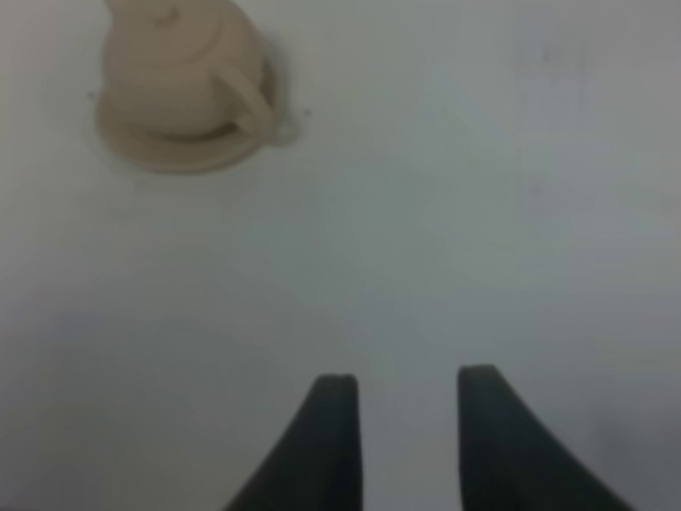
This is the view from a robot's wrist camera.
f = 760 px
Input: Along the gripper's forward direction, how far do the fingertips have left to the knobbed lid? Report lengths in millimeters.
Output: About 312 millimeters.
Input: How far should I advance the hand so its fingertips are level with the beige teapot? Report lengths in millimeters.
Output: About 303 millimeters.
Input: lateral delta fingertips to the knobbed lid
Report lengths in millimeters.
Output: 104 millimeters to the left.
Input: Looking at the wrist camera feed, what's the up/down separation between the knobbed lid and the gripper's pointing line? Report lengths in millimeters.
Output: 7 millimeters up.
